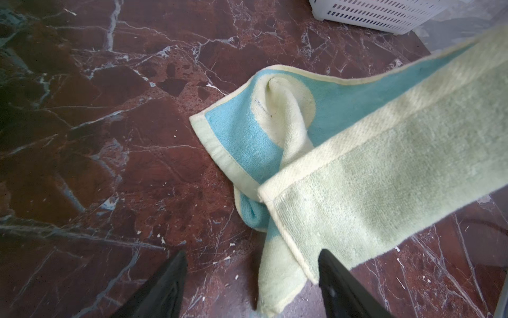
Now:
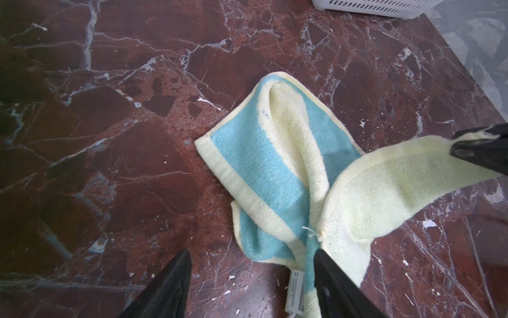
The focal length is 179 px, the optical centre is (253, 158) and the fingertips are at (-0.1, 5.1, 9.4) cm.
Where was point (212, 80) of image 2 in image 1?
[220, 70]
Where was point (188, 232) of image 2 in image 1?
[193, 200]
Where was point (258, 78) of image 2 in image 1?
[256, 71]
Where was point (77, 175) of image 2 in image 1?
[94, 140]
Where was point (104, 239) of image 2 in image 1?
[115, 198]
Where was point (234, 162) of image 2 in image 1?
[225, 142]
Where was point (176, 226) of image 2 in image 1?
[182, 193]
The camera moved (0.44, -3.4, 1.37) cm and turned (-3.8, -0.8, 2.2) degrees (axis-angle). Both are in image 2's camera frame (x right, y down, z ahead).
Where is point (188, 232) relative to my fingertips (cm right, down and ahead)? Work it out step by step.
In image 1: (193, 200)
Lens distortion: small
Corrected for the turn = (193, 200) rotated by (3.8, 0.8, -2.2) degrees = (198, 190)
Parallax in y = 190 − 232 = -42 px
Pixels from centre = 190 − 158 = 32 px
Depth = (focal length × move down − pixels from centre × move ahead) / parallax = (179 × (-3.4) − 32 × 1.37) / (-42) = (-608.6 − 43.84) / (-42) = -652.44 / (-42) = 15.5 cm
Right of the camera ≈ -5.6 cm
Down from the camera ≈ 6.1 cm
From the fingertips = (right, down, depth) − fingertips = (-5.6, 6.1, 15.5) − (-0.1, 5.1, 9.4) = (-5.5, 1.0, 6.1) cm
Between the fingers? no
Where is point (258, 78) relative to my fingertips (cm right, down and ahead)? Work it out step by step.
In image 1: (256, 71)
Lens distortion: small, but non-square pixels can throw off triangulation
Depth ≈ 23.2 cm
Right of the camera ≈ 0.7 cm
Down from the camera ≈ -9.7 cm
From the fingertips = (right, down, depth) − fingertips = (0.7, -9.7, 23.2) − (-0.1, 5.1, 9.4) = (0.8, -14.8, 13.8) cm
Between the fingers? no
